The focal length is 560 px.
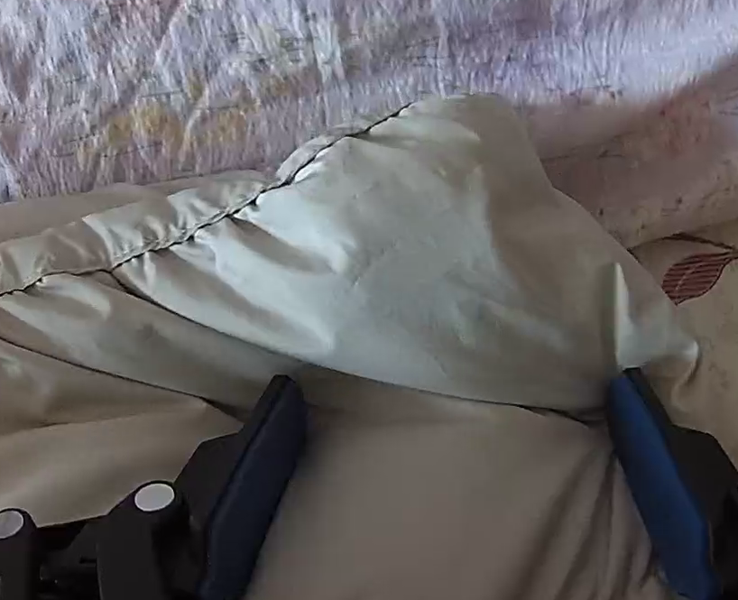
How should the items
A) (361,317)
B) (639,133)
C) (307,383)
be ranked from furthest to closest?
1. (639,133)
2. (307,383)
3. (361,317)

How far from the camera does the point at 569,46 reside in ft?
0.485

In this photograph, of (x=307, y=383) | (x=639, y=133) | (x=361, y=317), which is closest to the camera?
(x=361, y=317)

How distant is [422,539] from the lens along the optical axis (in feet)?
0.338

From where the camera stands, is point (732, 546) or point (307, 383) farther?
point (307, 383)

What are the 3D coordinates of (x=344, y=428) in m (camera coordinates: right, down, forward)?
(-0.006, 0.028, 0.120)

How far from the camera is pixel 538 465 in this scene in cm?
10.9

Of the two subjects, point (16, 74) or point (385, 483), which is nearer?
point (385, 483)

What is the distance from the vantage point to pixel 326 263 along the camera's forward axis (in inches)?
3.99

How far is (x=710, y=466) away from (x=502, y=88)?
0.125m

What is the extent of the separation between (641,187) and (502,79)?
0.192ft

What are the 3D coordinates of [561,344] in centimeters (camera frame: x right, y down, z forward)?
(3.7, 0.9, 10.3)

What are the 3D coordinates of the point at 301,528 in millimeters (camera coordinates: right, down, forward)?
(-14, 45, 104)

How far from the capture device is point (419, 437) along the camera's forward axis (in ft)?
0.379

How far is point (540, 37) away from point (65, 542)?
0.563 ft

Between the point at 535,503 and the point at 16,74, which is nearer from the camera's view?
the point at 535,503

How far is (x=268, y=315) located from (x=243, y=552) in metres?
0.045

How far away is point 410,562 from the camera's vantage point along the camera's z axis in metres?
0.100

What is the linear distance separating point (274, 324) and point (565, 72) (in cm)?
11.6

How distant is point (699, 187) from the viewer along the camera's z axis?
0.163 meters

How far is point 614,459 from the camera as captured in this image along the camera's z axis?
10.9cm

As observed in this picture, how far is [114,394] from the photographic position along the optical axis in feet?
0.446

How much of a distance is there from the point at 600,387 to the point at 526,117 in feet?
0.295
